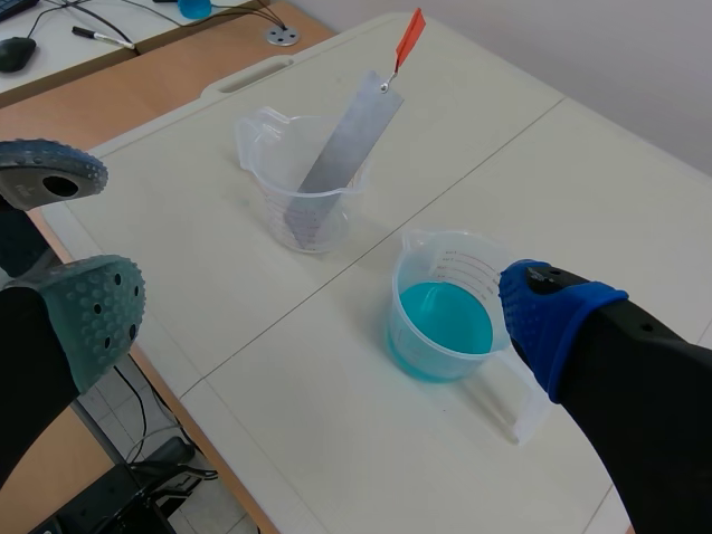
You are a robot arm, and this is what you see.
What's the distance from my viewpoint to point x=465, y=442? Approx. 30.8 cm
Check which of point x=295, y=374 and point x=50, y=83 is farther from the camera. Point x=50, y=83
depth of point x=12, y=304 Approx. 7.7 cm
